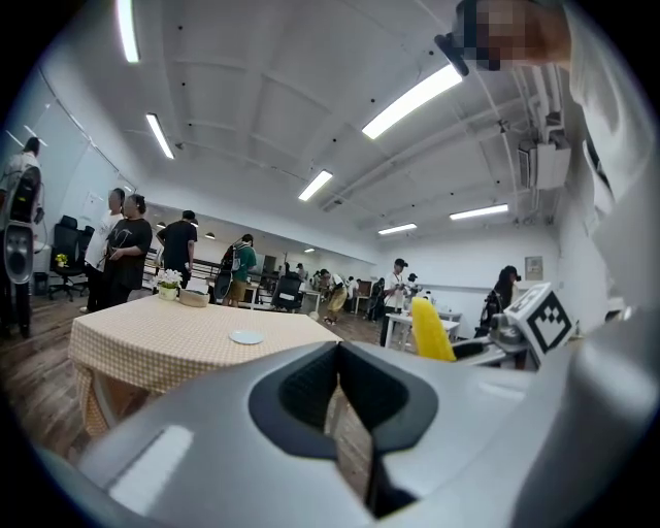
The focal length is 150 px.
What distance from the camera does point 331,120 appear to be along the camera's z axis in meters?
2.038

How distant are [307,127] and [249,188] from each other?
2.267m

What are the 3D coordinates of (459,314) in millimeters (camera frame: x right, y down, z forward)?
(3113, 1277, 3121)

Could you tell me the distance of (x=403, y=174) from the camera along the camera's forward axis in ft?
9.196

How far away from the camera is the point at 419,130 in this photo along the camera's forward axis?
182.0 cm

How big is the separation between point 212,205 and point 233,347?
13.355 feet

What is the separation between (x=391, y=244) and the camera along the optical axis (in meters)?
5.497

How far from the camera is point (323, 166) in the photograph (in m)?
3.151

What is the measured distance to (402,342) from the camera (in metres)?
2.302

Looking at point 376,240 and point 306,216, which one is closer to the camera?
point 306,216

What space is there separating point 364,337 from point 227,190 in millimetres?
4783

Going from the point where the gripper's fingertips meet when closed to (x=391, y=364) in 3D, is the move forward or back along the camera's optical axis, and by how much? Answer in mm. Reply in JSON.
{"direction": "back", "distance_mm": 40}

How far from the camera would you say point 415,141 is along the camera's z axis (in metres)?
2.041

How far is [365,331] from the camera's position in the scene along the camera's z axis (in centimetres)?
344.4

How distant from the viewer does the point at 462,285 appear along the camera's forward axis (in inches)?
134.85

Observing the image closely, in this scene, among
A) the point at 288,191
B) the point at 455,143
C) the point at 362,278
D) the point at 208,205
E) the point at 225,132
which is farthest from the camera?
the point at 362,278

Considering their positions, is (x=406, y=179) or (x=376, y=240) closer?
(x=406, y=179)

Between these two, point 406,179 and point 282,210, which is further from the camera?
point 282,210

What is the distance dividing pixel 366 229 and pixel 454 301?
3.481 m

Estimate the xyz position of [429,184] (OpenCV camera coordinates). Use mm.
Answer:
(2047, -1671, 2800)

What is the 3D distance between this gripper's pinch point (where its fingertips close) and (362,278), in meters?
5.733

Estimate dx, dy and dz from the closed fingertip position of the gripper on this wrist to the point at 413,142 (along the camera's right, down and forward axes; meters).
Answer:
(1.338, -2.077, 1.964)

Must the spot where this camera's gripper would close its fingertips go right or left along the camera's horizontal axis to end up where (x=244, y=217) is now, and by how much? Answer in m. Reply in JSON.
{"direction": "left", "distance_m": 2.248}

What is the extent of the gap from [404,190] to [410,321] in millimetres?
2895

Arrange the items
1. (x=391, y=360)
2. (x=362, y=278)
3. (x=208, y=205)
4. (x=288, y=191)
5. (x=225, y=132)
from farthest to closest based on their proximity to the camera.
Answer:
1. (x=362, y=278)
2. (x=288, y=191)
3. (x=208, y=205)
4. (x=225, y=132)
5. (x=391, y=360)

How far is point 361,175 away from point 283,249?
432.0 cm

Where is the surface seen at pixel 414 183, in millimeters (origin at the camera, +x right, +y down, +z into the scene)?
(1742, -1716, 2927)
